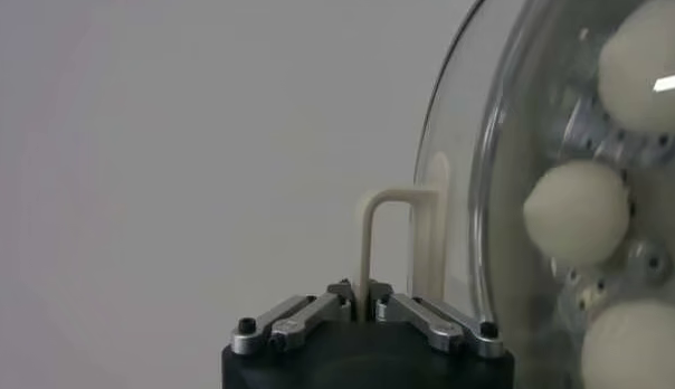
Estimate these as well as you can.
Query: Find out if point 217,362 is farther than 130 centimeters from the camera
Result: No
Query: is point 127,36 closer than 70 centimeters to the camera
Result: Yes
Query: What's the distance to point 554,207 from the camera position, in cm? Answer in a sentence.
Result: The depth is 24.6 centimeters.
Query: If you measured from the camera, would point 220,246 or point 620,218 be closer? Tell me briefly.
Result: Looks like point 620,218.
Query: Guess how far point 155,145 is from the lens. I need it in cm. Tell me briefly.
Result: Close to 51.1 centimeters.
